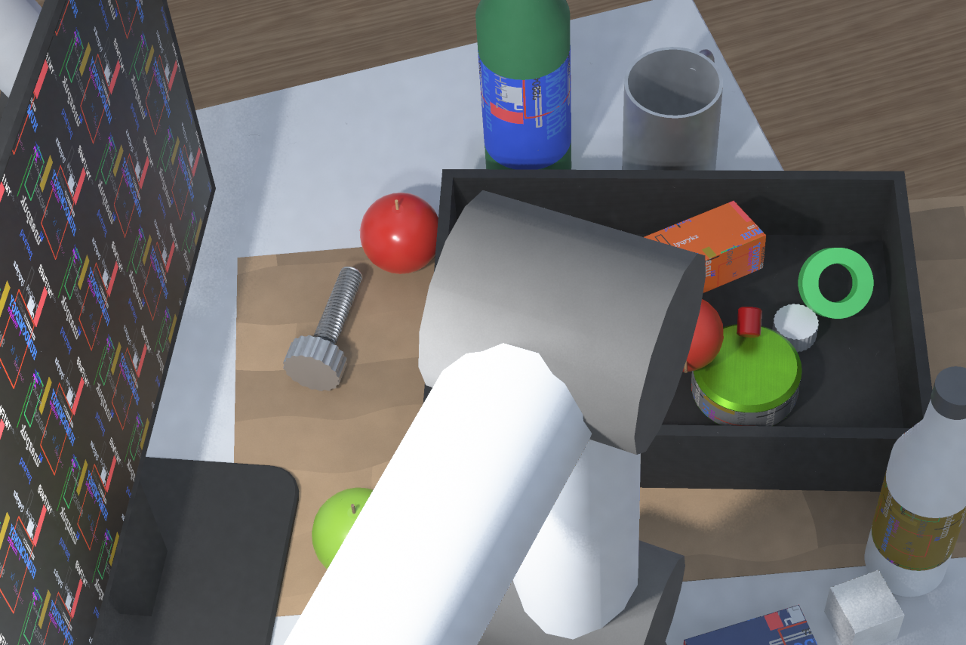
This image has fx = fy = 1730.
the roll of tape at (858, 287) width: 0.06 m
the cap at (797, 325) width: 0.04 m
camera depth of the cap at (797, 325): 1.40 m
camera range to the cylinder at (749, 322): 1.35 m
